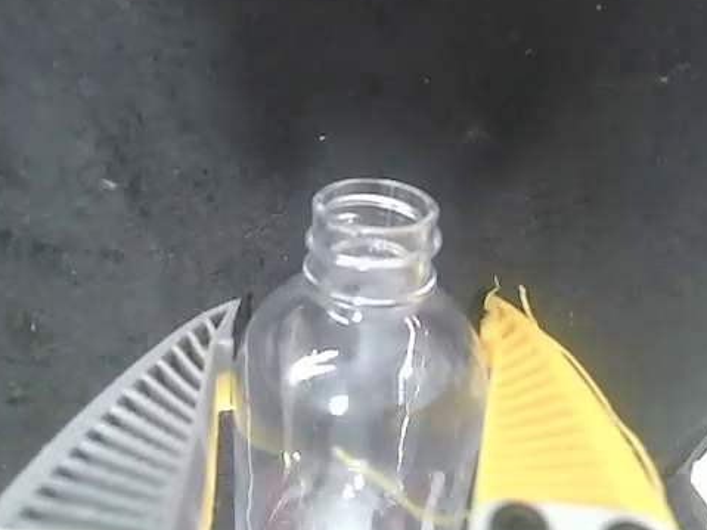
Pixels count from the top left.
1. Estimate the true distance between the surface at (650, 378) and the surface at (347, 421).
~4.6in
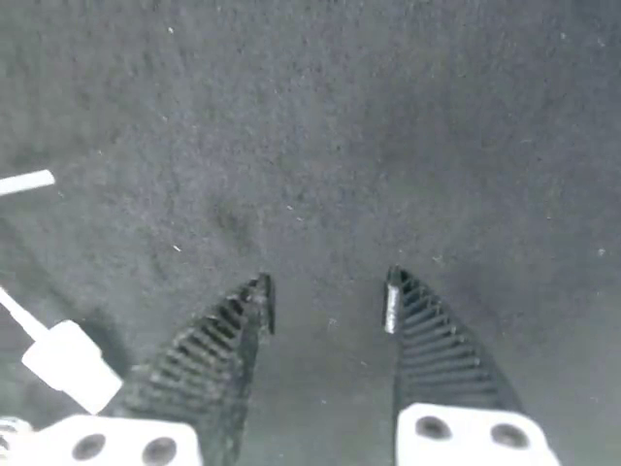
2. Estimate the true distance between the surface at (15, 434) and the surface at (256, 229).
~6.2in
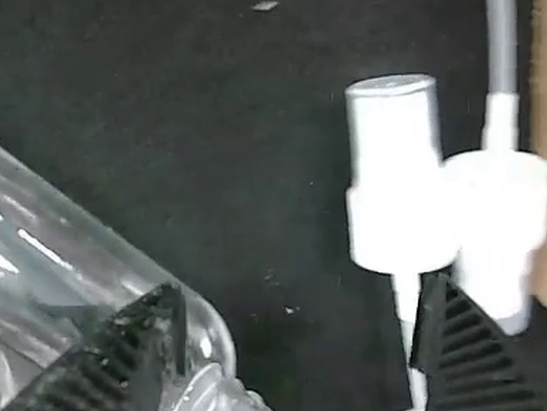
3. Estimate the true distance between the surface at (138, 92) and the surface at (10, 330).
~2.5in
